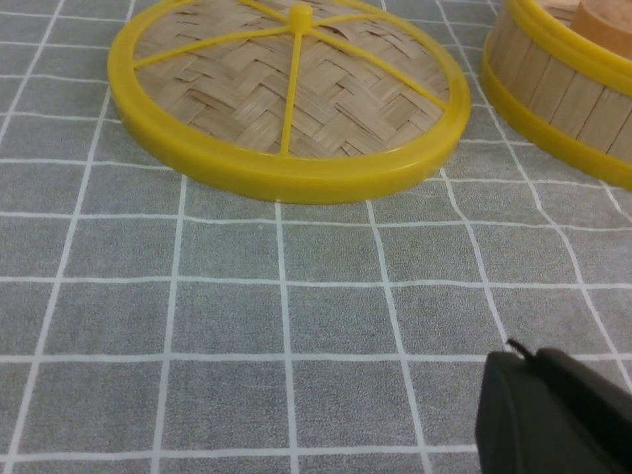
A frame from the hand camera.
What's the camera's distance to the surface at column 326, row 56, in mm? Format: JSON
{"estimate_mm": 342}
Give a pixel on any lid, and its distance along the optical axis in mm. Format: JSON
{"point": [291, 99], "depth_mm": 316}
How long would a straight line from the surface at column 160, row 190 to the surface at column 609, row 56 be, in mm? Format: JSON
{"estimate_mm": 245}
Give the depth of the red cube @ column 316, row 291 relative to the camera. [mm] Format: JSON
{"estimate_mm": null}
